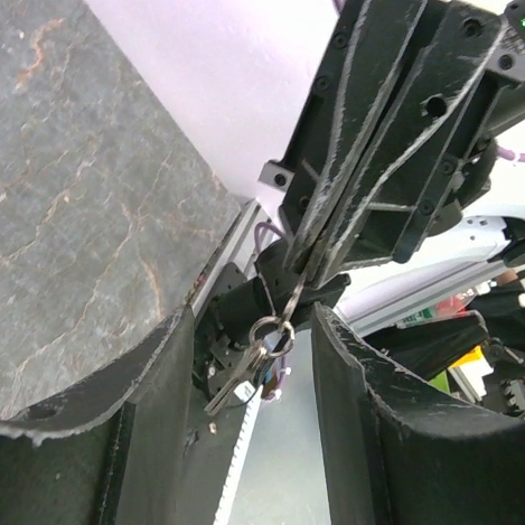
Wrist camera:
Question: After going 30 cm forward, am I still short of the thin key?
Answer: nope

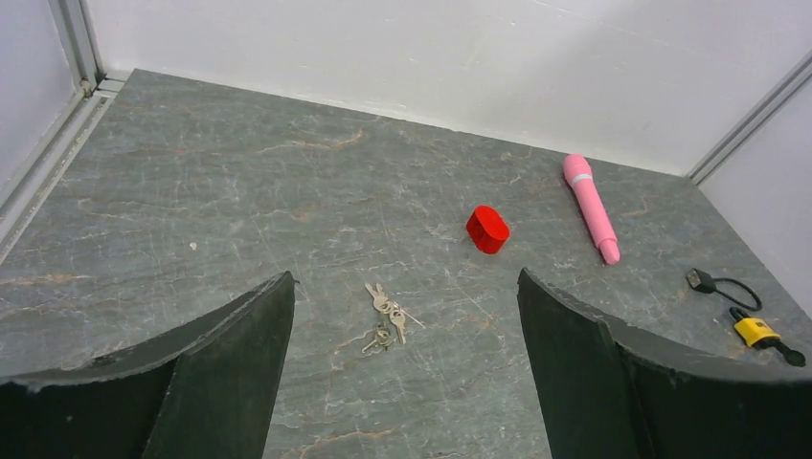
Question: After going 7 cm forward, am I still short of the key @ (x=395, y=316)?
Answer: yep

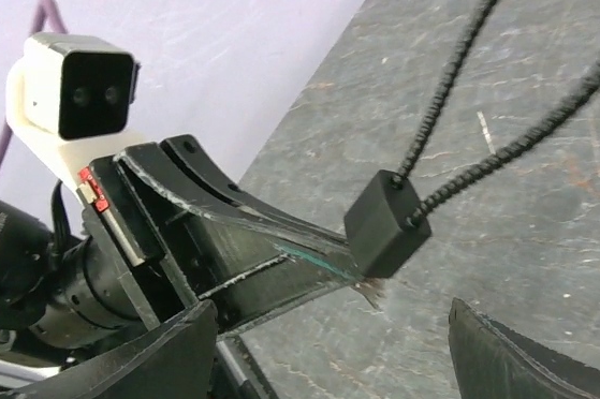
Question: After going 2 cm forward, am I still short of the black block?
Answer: yep

